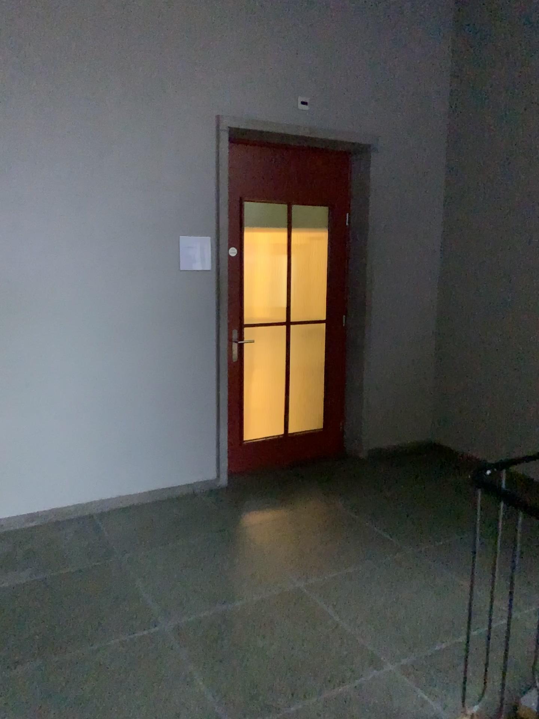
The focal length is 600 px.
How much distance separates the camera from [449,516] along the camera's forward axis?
3.66 meters

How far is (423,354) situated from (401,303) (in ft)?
1.59

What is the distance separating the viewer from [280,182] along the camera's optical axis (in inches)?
168

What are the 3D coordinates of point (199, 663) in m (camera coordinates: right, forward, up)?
(-0.27, 2.32, -1.21)

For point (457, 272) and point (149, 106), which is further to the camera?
point (457, 272)

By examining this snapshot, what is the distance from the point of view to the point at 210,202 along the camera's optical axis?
3830 mm

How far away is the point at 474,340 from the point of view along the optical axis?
4.58m

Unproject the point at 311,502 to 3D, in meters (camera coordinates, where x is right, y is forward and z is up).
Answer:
(0.28, 3.90, -0.99)

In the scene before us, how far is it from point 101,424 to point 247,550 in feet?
3.90

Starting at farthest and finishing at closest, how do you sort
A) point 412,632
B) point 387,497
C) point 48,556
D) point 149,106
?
1. point 387,497
2. point 149,106
3. point 48,556
4. point 412,632

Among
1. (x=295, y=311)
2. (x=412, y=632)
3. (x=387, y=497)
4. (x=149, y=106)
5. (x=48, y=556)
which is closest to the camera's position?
(x=412, y=632)

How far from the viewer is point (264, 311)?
14.2ft

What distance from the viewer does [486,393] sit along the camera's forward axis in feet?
14.8

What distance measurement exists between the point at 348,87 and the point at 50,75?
2.03 meters

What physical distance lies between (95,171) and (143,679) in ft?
8.59

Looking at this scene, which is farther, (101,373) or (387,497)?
(387,497)

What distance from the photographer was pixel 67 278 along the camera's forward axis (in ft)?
11.3

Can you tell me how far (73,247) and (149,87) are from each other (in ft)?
3.44

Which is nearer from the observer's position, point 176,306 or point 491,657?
point 491,657

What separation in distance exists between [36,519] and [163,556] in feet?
2.90

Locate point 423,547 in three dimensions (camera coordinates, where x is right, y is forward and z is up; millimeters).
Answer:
(852, 3273, -1073)

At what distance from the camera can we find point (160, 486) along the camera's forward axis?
3.92m

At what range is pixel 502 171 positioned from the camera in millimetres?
4230
